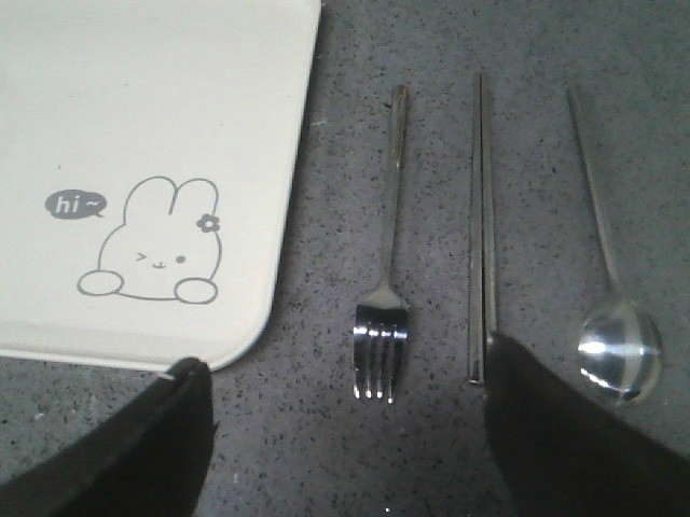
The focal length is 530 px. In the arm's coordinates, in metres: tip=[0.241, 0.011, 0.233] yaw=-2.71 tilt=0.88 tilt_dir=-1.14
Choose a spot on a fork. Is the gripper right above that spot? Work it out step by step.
Fork: pixel (380, 331)
Where the gripper would land: (357, 469)
Gap right in the picture ≈ 0.012 m
Gap up in the picture ≈ 0.058 m
Picture right, in the arm's axes = (cos(yaw), sin(yaw)) = (cos(-2.71), sin(-2.71)) = (-0.908, -0.418)
Picture up, in the arm's axes = (-sin(yaw), cos(yaw)) = (0.418, -0.908)
Move = gap right * picture right + gap up * picture up = 0.012 * (-0.908, -0.418) + 0.058 * (0.418, -0.908) = (0.013, -0.058) m
Goal = tip + move = (0.241, 0.011) + (0.013, -0.058) = (0.254, -0.047) m
Distance to move = sqrt(0.013^2 + (-0.058)^2) = 0.059 m
Lined up (within 0.02 m)? 0.059 >= 0.02, so no
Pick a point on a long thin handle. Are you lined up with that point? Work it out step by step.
Long thin handle: pixel (399, 110)
Where the gripper would land: (357, 469)
Gap right in the picture ≈ 0.030 m
Gap up in the picture ≈ 0.193 m
Picture right, in the arm's axes = (cos(yaw), sin(yaw)) = (cos(-2.71), sin(-2.71)) = (-0.908, -0.418)
Picture up, in the arm's axes = (-sin(yaw), cos(yaw)) = (0.418, -0.908)
Move = gap right * picture right + gap up * picture up = 0.030 * (-0.908, -0.418) + 0.193 * (0.418, -0.908) = (0.053, -0.188) m
Goal = tip + move = (0.241, 0.011) + (0.053, -0.188) = (0.294, -0.177) m
Distance to move = sqrt(0.053^2 + (-0.188)^2) = 0.195 m
Lined up (within 0.02 m)? 0.195 >= 0.02, so no
